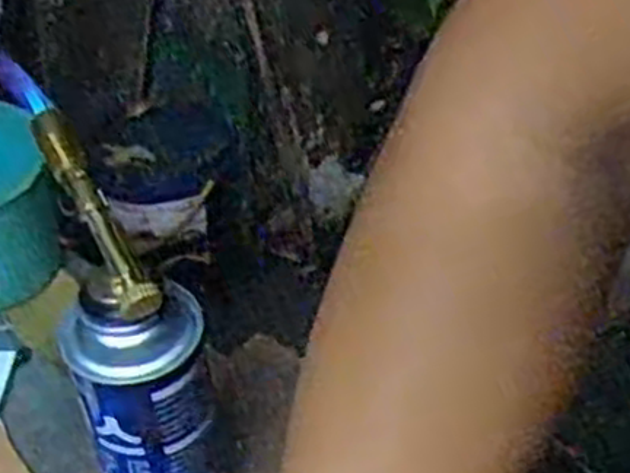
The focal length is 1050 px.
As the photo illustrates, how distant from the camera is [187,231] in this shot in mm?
1535

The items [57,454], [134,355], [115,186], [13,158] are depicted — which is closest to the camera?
[134,355]

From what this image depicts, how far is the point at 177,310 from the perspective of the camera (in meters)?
0.463

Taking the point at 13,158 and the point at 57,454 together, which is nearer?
the point at 57,454

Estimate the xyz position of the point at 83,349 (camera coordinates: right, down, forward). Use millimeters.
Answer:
(-104, 51, 466)

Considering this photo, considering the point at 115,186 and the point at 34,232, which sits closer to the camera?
the point at 34,232

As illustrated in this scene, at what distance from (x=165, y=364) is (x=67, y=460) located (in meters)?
0.199

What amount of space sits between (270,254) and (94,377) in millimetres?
1212

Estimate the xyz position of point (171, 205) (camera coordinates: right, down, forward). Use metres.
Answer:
(-0.204, -0.045, 1.485)

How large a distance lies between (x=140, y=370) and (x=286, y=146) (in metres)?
1.117

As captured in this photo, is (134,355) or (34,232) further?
(34,232)

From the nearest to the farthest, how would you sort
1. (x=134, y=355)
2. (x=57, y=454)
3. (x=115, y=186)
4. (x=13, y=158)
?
(x=134, y=355) → (x=57, y=454) → (x=13, y=158) → (x=115, y=186)

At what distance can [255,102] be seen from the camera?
1.437m

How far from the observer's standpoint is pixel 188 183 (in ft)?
4.882

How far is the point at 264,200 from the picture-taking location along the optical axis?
1.611m

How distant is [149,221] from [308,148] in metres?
0.268

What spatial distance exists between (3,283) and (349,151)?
3.173 ft

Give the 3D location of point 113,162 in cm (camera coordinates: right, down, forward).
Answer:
(-27.1, -9.9, 140.1)

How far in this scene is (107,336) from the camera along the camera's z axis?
0.462 m

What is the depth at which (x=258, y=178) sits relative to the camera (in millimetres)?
1573

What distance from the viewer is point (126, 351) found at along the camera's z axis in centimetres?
46.4

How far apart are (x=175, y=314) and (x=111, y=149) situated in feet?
3.155

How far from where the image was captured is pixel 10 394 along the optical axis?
67.1 centimetres
